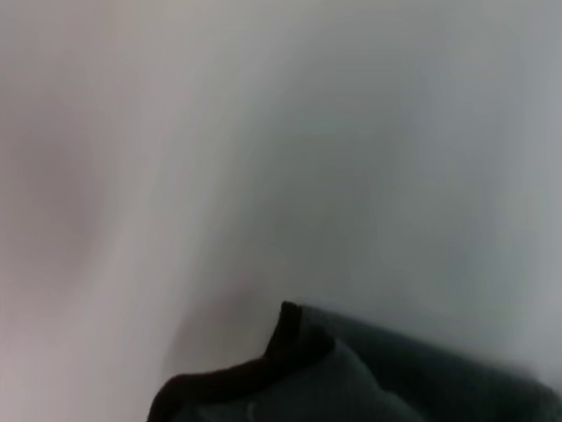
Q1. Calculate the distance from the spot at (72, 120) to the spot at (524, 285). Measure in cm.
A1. around 18.3 cm

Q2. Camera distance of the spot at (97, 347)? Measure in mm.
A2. around 237 mm

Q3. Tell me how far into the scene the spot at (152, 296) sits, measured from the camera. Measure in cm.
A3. around 23.7 cm

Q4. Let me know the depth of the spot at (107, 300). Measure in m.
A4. around 0.238 m

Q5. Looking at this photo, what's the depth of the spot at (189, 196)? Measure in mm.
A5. around 239 mm

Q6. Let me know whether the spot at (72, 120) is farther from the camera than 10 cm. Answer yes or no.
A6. yes

